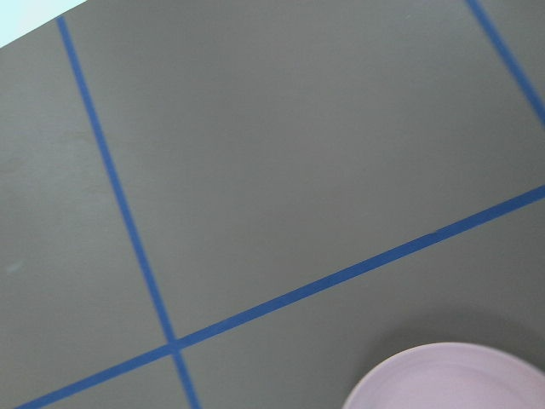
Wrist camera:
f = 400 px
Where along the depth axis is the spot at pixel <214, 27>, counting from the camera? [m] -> 0.430 m
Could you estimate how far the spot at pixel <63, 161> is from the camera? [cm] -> 44.0 cm
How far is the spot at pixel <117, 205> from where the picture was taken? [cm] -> 42.0 cm
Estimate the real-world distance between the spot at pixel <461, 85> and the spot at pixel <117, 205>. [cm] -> 36.5 cm
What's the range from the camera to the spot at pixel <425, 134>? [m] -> 0.371 m
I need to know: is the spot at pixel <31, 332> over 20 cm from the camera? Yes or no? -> yes
